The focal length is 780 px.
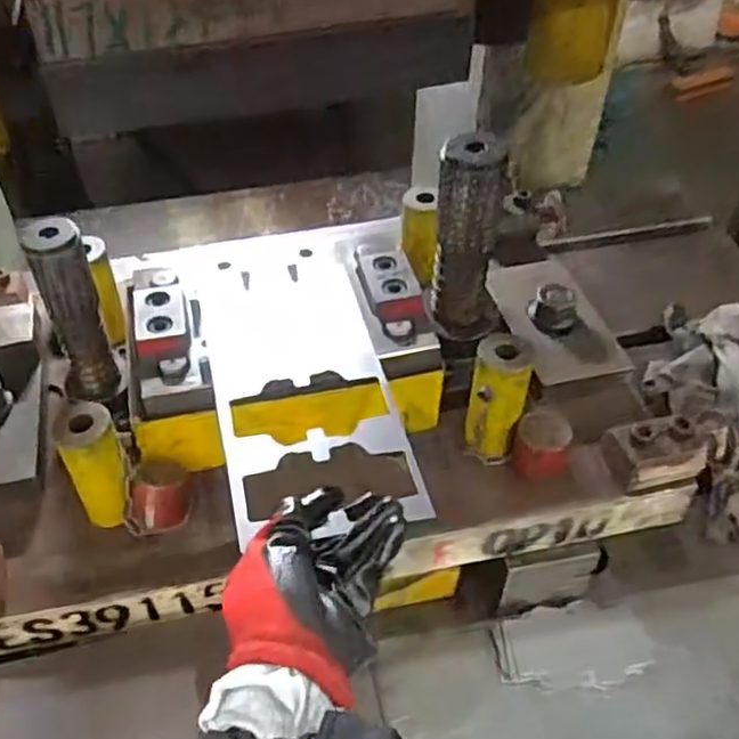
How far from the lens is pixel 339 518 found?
472 millimetres

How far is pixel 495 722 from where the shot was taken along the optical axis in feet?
1.95

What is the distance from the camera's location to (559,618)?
2.138ft

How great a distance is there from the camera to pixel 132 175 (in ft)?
7.05

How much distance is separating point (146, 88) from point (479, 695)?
1908 mm

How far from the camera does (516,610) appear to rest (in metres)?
0.66

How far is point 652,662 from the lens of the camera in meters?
0.62

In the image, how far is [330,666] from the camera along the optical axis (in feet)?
1.20

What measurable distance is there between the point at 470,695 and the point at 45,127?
6.314 ft

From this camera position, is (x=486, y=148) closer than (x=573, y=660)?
Yes

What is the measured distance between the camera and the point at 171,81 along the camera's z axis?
209.4 centimetres

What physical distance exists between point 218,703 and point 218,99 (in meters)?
2.05

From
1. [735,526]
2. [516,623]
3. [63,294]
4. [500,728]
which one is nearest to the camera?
[63,294]

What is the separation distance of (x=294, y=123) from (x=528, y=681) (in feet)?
6.21

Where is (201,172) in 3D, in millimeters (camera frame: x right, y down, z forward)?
(-469, -544, 2166)

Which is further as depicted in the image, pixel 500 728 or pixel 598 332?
pixel 598 332

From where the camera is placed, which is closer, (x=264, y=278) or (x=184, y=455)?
(x=184, y=455)

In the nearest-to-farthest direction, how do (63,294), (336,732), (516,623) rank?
(336,732) < (63,294) < (516,623)

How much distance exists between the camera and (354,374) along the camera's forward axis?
56.8 cm

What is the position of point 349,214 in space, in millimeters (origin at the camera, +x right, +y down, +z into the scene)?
(-39, -279, 1435)

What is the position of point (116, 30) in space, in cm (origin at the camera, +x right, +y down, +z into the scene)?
(-12.1, -16.1, 37.3)

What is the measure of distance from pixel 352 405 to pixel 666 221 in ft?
2.19

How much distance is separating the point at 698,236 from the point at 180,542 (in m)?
0.82
